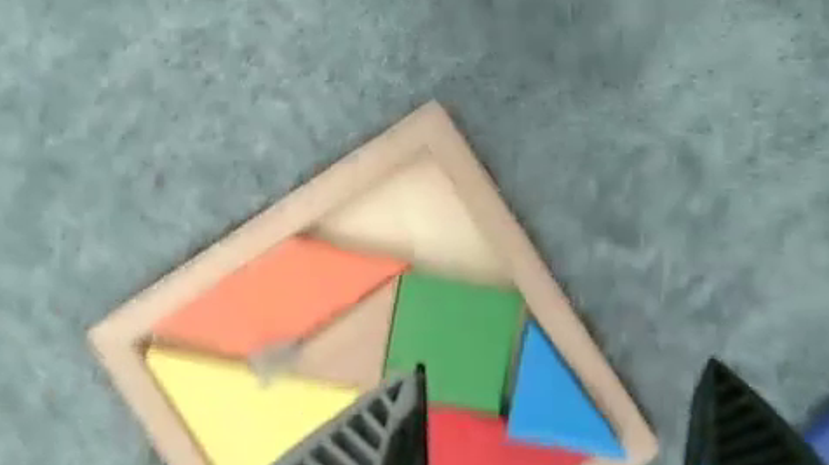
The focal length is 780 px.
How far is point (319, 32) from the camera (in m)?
0.230
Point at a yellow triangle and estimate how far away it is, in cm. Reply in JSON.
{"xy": [244, 422], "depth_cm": 22.5}
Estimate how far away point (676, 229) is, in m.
0.232
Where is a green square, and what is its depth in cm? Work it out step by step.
Position in the image: (453, 326)
Endpoints: (440, 403), (464, 283)
Size in the image = √((464 - 440)² + (403 - 283)²) = 122 px
Physical size ≈ 3.5 cm
Distance from the camera = focal length · physical size / size in the image = 780 · 3.5 / 122 = 22.4 cm
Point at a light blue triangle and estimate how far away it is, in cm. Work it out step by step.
Position in the image: (554, 413)
Endpoints: (509, 436), (581, 386)
Size in the image = √((581 - 509)² + (436 - 386)²) = 88 px
Physical size ≈ 2.5 cm
Distance from the camera = focal length · physical size / size in the image = 780 · 2.5 / 88 = 22.2 cm
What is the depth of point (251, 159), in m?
0.232
